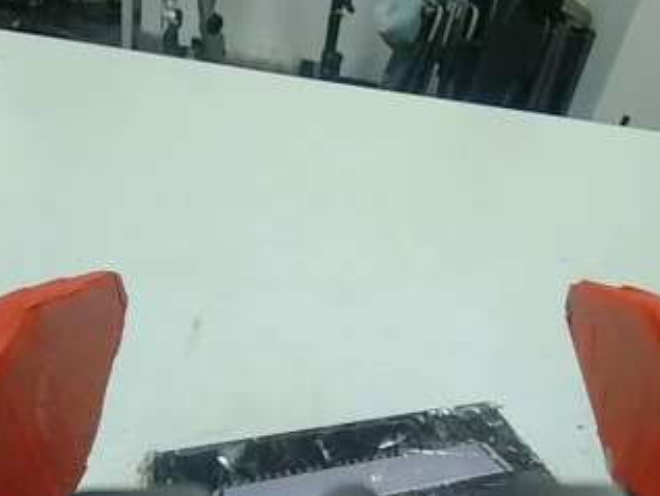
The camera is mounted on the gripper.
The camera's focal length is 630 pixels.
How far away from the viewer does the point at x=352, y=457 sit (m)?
0.178 metres
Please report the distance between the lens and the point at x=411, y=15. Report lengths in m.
2.670 metres
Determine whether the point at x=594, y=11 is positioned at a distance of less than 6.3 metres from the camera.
yes
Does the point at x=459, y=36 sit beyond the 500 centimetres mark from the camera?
no
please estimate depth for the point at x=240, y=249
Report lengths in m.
0.313 metres
